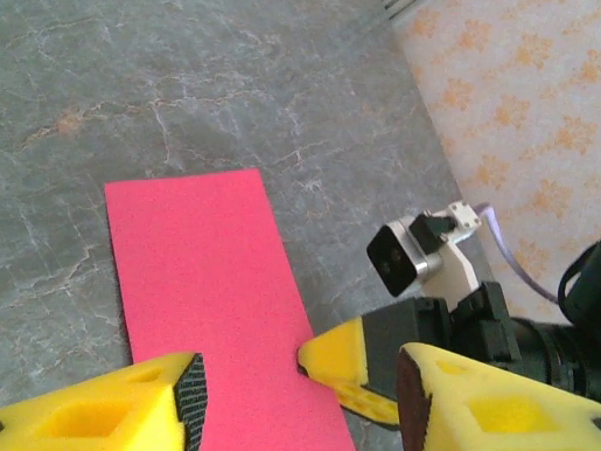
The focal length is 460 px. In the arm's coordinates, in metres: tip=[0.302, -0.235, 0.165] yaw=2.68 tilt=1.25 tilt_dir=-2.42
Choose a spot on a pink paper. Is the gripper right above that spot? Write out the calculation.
Pink paper: at (205, 277)
Spot straight below the gripper: (18, 442)
Error right in the image: about 0.074 m
Error up in the image: about 0.095 m
Image right, in the arm's axes = (cos(yaw), sin(yaw)) = (cos(2.68), sin(2.68)) = (-0.895, 0.445)
Image up, in the arm's axes = (-sin(yaw), cos(yaw)) = (-0.445, -0.895)
Move = error right * image right + error up * image up = 0.074 * (-0.895, 0.445) + 0.095 * (-0.445, -0.895) = (-0.109, -0.052) m
Goal = tip + move = (0.302, -0.235) + (-0.109, -0.052) = (0.193, -0.287) m
Distance to move = sqrt((-0.109)^2 + (-0.052)^2) = 0.121 m
Lined up (within 0.02 m)? 0.121 >= 0.02, so no
